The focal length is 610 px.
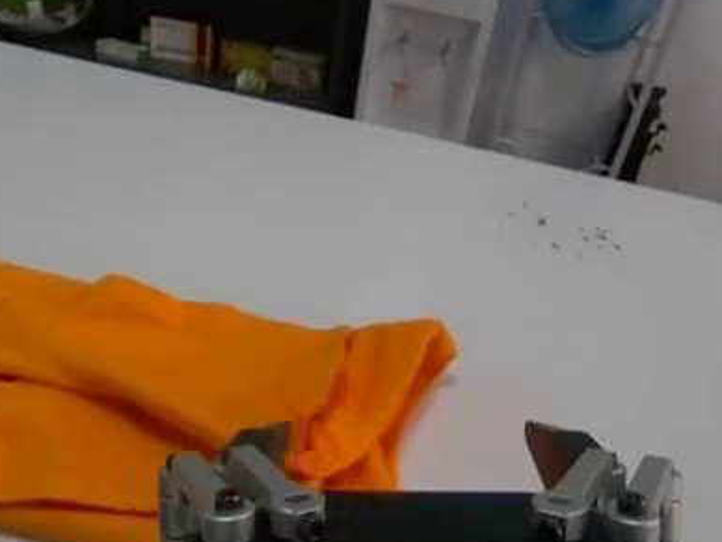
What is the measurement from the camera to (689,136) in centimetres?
184.9

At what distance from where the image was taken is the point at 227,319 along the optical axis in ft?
1.188

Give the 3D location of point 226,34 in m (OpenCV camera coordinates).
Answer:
(-0.407, -0.716, 1.882)

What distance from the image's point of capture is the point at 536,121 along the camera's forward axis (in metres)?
1.879

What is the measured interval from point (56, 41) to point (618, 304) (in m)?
1.885

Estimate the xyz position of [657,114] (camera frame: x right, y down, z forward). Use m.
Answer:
(0.865, -0.454, 1.751)

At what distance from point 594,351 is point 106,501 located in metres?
0.301

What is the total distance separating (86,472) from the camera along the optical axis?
0.268 meters

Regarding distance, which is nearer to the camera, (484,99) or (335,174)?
(335,174)

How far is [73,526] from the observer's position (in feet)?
0.803

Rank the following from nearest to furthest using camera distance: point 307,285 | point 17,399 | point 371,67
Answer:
point 17,399
point 307,285
point 371,67

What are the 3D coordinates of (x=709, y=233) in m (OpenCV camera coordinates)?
(0.341, -0.036, 0.583)

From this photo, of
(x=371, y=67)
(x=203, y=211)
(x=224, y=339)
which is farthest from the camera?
(x=371, y=67)

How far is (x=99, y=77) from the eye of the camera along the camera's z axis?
26.84 inches

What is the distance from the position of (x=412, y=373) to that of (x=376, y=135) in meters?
0.393

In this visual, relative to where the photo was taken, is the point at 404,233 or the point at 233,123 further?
the point at 233,123

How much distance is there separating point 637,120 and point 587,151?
15.34 inches

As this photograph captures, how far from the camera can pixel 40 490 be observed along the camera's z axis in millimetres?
257

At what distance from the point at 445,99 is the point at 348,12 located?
33.6cm

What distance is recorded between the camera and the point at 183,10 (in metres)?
1.872

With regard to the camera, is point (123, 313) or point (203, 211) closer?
point (123, 313)

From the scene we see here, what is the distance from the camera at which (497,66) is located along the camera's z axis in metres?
1.721

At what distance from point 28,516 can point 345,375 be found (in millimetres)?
159
